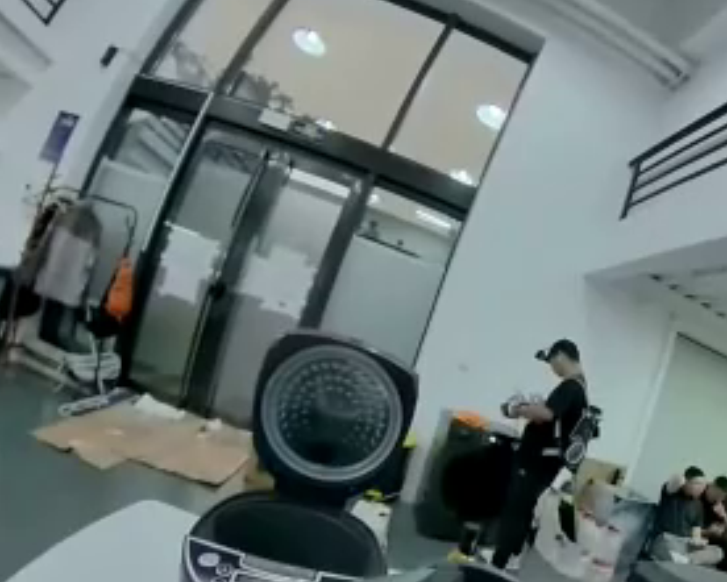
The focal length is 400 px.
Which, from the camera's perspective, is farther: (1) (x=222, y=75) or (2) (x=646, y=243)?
(1) (x=222, y=75)

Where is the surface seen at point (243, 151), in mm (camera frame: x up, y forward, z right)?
(1234, 3826, -1105)

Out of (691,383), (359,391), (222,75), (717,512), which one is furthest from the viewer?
(222,75)

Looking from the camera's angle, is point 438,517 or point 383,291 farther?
point 383,291

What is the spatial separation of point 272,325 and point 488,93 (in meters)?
2.962

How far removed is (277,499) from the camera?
2.091 ft

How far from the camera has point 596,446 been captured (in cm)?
302.7

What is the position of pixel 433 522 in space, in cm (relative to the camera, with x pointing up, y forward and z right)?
(-154.9, 241.2, 36.8)

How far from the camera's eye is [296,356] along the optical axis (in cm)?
67.4

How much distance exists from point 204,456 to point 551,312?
2.983 metres

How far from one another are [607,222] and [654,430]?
87.07 inches

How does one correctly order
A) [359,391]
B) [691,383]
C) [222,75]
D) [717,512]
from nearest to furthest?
[359,391]
[717,512]
[691,383]
[222,75]

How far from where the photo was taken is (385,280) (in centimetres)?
364.0

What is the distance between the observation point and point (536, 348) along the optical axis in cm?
319.2

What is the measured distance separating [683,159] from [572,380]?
221.3 cm

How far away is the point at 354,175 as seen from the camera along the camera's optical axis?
375.8cm

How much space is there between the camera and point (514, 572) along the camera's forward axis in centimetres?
199.8

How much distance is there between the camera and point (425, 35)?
3932 millimetres

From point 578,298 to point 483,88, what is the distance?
2.328m

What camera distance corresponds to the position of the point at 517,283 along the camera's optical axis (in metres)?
3.287

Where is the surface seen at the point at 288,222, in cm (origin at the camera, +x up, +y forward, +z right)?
(59.0, 374.4, -65.6)

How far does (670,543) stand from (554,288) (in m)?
2.416

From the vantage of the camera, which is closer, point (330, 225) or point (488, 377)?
point (488, 377)
